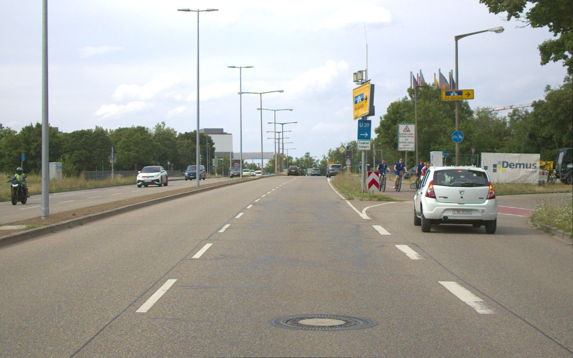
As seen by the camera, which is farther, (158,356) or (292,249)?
(292,249)

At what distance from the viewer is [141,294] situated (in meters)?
12.1

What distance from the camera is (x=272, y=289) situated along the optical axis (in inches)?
496

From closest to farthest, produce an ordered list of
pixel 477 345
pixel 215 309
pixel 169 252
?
pixel 477 345
pixel 215 309
pixel 169 252

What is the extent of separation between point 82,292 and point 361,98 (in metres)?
34.5

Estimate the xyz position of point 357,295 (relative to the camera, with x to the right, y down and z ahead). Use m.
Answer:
(0.86, 1.41, 12.05)

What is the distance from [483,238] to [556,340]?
1306 cm

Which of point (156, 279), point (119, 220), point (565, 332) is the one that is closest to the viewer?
point (565, 332)

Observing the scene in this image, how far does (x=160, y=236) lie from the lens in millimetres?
22013

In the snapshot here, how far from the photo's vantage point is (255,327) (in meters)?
9.71

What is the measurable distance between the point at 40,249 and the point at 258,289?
23.1ft

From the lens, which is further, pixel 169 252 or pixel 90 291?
pixel 169 252

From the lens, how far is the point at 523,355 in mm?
8317

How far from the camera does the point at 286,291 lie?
12462 mm

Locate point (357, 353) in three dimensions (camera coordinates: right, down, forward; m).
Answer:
(0.59, 1.44, 8.30)

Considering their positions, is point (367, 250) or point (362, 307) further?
point (367, 250)

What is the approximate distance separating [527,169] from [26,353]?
179 feet

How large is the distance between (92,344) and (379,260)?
8623 mm

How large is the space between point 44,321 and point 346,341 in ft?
10.2

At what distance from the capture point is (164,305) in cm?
1114

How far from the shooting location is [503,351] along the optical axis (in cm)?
843

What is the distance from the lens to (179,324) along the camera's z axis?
9831 millimetres

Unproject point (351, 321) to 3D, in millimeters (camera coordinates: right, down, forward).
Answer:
(658, 1435, 10086)
